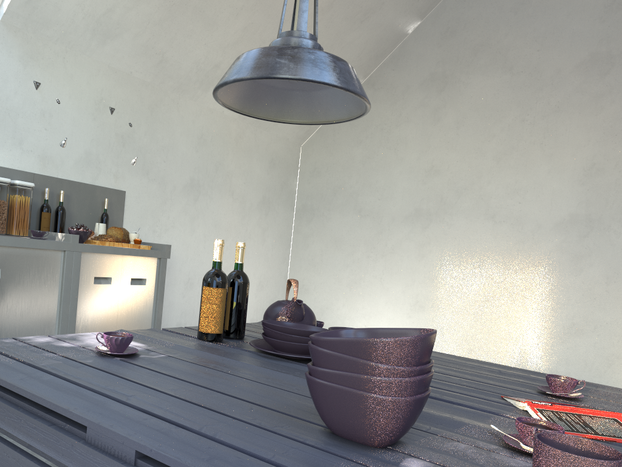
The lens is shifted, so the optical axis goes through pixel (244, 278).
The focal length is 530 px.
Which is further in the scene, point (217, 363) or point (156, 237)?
point (156, 237)

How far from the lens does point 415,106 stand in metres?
5.19

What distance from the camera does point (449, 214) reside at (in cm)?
497

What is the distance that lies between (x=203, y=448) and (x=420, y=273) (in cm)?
464

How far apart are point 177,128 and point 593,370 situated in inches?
154

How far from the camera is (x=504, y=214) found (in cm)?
467

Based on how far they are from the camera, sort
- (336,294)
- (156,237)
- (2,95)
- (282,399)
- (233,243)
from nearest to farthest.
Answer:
(282,399)
(2,95)
(156,237)
(233,243)
(336,294)

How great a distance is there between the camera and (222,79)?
1.36m

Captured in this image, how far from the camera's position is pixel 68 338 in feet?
5.23

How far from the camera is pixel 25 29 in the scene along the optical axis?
3.39 metres

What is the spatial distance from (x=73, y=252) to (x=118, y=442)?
2507 millimetres

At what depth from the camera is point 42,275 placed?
3075 millimetres

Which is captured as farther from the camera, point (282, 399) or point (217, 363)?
point (217, 363)

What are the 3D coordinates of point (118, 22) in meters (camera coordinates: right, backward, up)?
(-0.85, -3.66, 1.76)

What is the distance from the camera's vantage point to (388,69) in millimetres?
5369

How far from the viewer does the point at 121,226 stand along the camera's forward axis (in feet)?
13.6

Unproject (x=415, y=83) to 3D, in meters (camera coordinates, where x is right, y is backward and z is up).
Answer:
(1.68, -5.19, 1.91)

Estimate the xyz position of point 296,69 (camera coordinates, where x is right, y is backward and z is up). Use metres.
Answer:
(0.12, -1.25, 0.49)

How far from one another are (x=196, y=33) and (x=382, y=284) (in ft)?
9.54

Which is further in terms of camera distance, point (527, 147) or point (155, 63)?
point (527, 147)

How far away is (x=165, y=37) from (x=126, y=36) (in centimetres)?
31

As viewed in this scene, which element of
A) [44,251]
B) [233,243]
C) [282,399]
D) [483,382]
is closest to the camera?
[282,399]

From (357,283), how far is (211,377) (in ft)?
14.5
